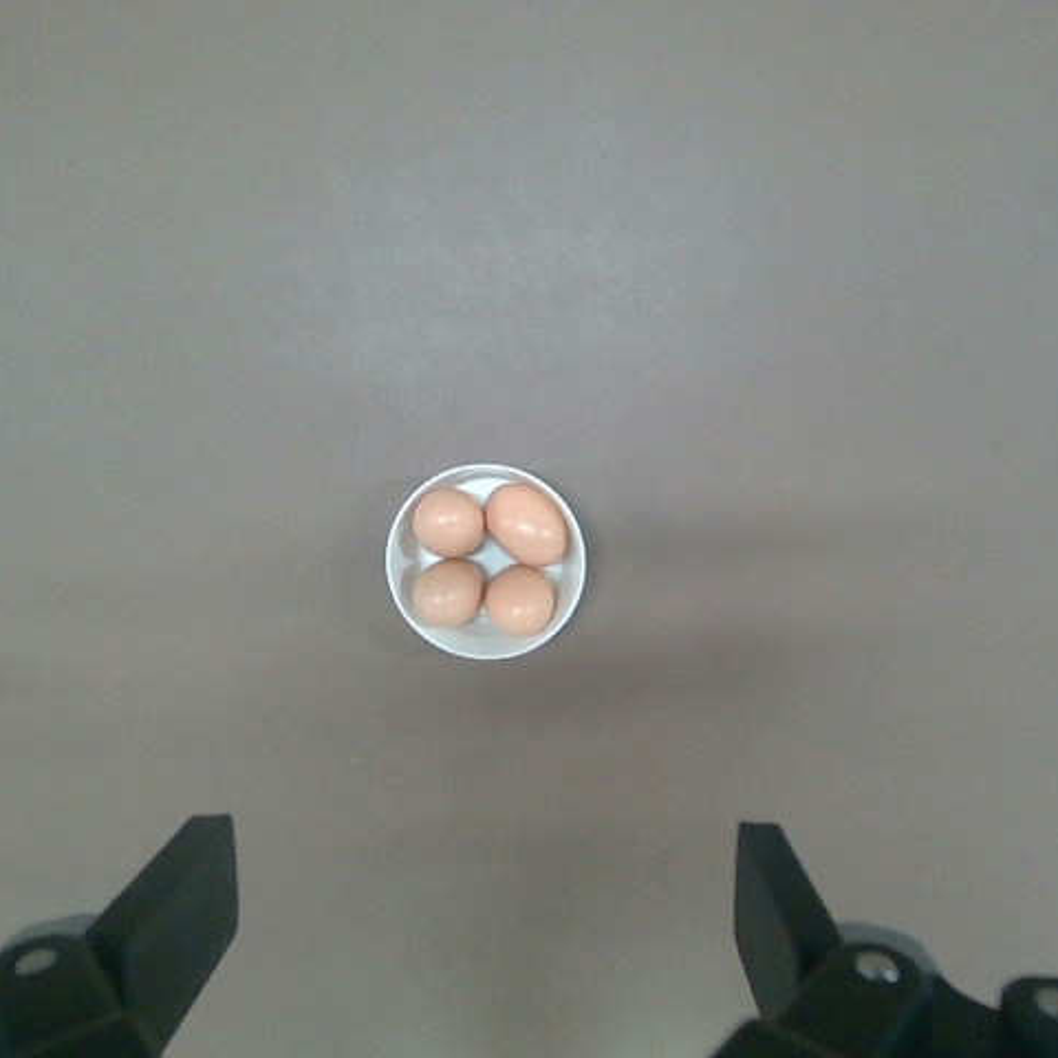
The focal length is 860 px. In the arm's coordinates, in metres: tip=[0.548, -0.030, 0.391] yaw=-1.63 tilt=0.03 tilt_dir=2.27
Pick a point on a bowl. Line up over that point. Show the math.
Bowl: pixel (486, 560)
Going straight down, the gripper lands at: (538, 552)
Offset right in the image ≈ -0.035 m
Offset up in the image ≈ -0.009 m
Image right, in the arm's axes = (cos(yaw), sin(yaw)) = (cos(-1.63), sin(-1.63)) = (-0.059, -0.998)
Image up, in the arm's axes = (-sin(yaw), cos(yaw)) = (0.998, -0.059)
Move = offset right × image right + offset up × image up = -0.035 × (-0.059, -0.998) + (-0.009) × (0.998, -0.059) = (-0.007, 0.035) m
New position = tip + move = (0.548, -0.030) + (-0.007, 0.035) = (0.541, 0.005) m
Distance to move = √((-0.007)² + 0.035²) = 0.036 m
Lined up before the move (within 0.02 m)? 0.036 ≥ 0.02, so no
